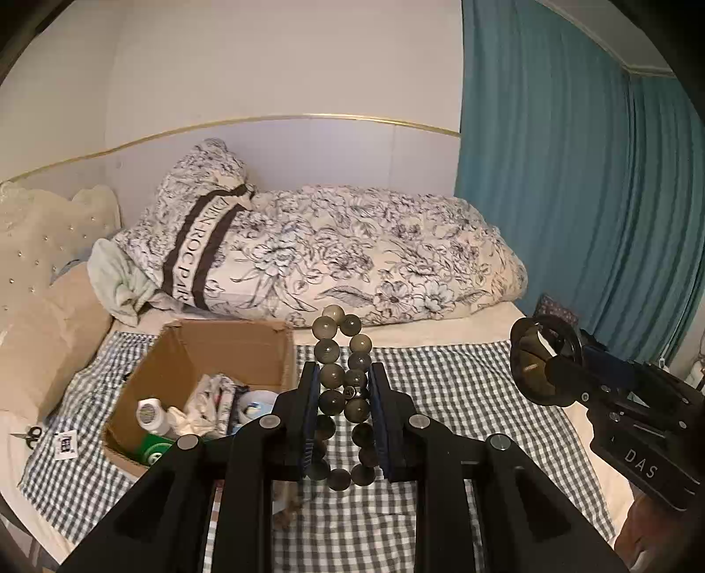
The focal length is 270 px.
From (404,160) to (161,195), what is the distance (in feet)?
3.432

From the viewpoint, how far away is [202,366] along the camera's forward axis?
451 millimetres

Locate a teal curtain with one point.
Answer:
(573, 176)

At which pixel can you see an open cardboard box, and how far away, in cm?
[247,339], 42.3 cm

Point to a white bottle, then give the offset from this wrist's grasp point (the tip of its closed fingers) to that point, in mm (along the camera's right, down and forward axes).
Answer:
[152,414], offset (-254, 116, 145)

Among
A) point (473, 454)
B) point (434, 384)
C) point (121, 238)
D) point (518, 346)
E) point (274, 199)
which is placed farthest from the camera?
point (274, 199)

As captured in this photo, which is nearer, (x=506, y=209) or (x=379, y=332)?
(x=379, y=332)

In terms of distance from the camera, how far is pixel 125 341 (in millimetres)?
528

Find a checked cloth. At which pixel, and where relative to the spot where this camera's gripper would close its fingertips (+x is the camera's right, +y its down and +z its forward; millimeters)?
[463,396], offset (237, 150, 341)

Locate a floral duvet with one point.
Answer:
(352,251)

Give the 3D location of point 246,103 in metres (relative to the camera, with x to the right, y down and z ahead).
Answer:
(-0.460, -0.951, 0.986)

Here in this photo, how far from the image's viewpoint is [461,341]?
61.7 centimetres

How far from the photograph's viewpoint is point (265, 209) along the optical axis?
0.860m

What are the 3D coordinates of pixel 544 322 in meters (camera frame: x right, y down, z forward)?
(0.130, 0.013, 0.138)

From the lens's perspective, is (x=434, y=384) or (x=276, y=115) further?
(x=276, y=115)

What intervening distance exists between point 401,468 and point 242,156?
1388mm

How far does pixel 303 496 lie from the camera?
304 millimetres

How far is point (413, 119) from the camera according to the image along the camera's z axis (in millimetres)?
1026

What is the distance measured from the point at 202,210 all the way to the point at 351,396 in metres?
0.666

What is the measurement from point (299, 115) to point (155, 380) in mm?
1204

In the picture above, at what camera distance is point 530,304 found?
162.0cm

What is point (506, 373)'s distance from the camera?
0.509 m

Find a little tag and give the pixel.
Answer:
(66, 443)
